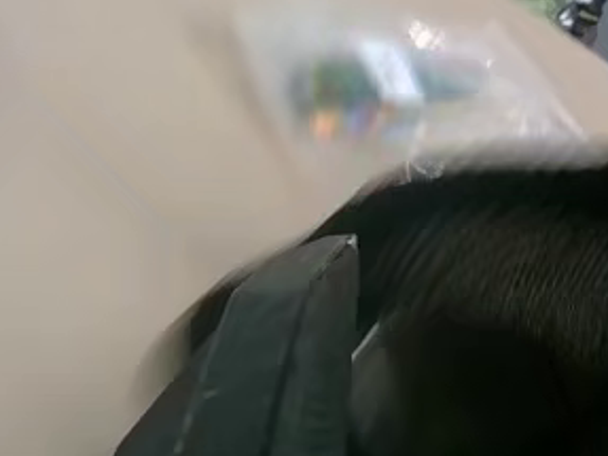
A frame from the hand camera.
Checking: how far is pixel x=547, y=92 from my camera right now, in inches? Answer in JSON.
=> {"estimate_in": 21.9}
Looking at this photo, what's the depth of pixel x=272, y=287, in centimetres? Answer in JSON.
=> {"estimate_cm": 8.1}
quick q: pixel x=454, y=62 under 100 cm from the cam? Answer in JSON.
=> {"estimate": true}
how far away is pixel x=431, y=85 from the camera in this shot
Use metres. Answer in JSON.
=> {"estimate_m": 0.484}
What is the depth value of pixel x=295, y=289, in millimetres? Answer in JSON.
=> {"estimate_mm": 80}
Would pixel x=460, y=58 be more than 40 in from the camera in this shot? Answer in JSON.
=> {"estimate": false}
